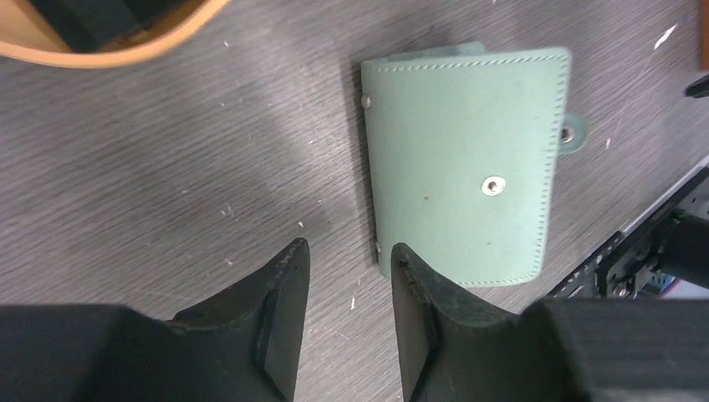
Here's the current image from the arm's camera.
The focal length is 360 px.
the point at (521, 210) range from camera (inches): 6.2
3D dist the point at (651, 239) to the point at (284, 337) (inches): 15.6
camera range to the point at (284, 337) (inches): 3.6
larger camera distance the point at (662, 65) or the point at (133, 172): point at (662, 65)
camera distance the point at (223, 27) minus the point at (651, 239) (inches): -8.6
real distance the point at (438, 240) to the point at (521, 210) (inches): 1.5
